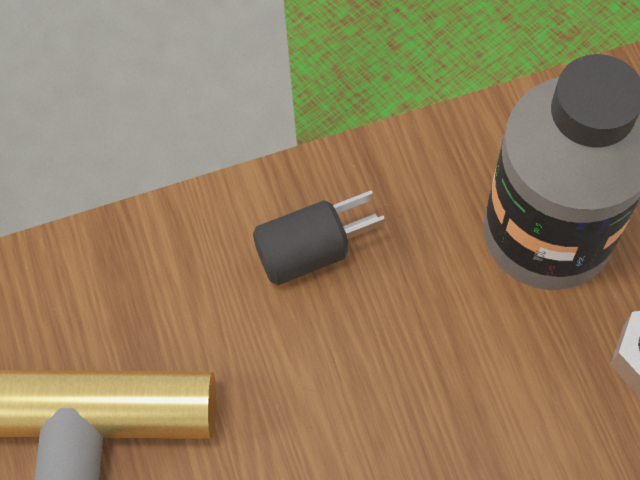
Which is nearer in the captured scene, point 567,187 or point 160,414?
point 567,187

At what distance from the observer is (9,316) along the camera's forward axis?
19.38 inches

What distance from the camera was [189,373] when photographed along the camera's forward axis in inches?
18.03

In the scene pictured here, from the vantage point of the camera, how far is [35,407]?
44.9cm

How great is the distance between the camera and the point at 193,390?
1.475 feet

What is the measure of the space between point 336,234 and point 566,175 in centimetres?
10.5

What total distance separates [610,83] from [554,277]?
10.6 centimetres

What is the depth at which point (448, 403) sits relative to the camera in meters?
0.472

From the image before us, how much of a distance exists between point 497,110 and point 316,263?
116 millimetres

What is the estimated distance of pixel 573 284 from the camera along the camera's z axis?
0.488 metres

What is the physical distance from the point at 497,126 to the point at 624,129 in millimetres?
131

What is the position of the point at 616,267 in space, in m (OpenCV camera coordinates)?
(0.127, 0.012, 0.494)

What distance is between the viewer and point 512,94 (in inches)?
20.88

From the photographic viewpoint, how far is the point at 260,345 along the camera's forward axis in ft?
1.588

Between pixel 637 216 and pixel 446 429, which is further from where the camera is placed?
pixel 637 216

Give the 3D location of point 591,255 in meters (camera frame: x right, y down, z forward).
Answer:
(0.108, 0.006, 0.461)

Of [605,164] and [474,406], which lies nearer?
[605,164]
